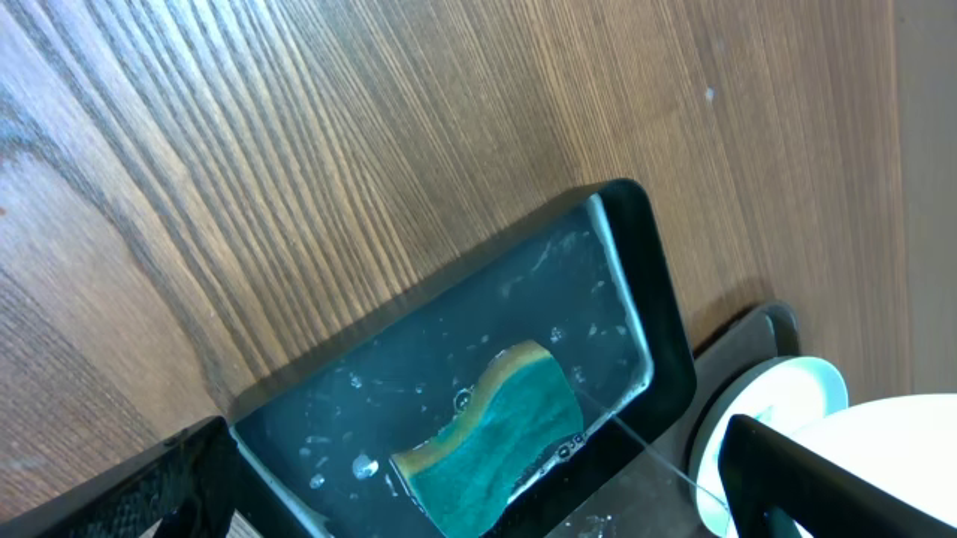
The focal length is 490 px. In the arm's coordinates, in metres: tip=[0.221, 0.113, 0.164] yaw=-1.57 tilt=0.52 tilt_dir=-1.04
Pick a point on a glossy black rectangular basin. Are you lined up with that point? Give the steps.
Glossy black rectangular basin: at (663, 323)
Where the gripper would land: (326, 271)
Error right in the picture ≈ 0.219 m
Error up in the picture ≈ -0.049 m
Picture right, in the arm's axes = (cos(yaw), sin(yaw)) = (cos(-1.57), sin(-1.57)) = (0.001, -1.000)
Picture up, in the arm's axes = (-sin(yaw), cos(yaw)) = (1.000, 0.001)
Move = error right × picture right + error up × picture up = 0.219 × (0.001, -1.000) + (-0.049) × (1.000, 0.001) = (-0.049, -0.219) m
New position = tip + move = (0.221, 0.113) + (-0.049, -0.219) = (0.172, -0.106) m
Length of the move = √((-0.049)² + (-0.219)²) = 0.224 m
Lined up (within 0.02 m)? 0.224 ≥ 0.02, so no
